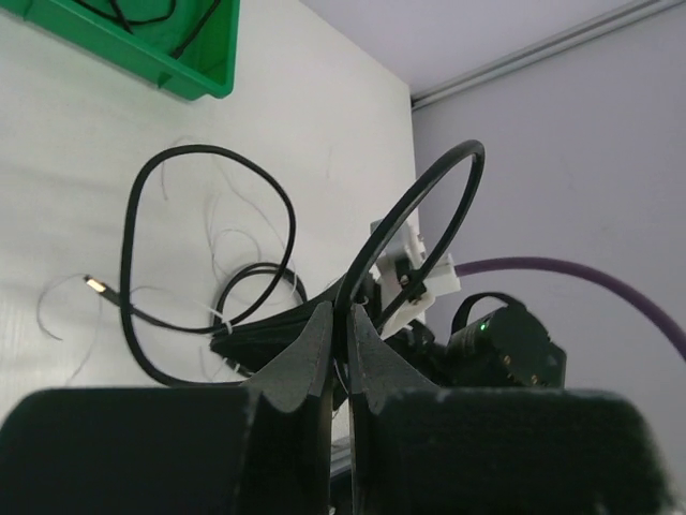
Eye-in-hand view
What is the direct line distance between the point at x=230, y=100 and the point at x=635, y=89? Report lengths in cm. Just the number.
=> 68.9
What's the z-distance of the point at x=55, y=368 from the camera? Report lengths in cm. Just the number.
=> 36.5
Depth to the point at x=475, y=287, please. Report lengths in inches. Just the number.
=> 34.9
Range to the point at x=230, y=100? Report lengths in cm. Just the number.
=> 55.3
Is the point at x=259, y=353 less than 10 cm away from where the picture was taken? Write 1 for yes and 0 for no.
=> 0
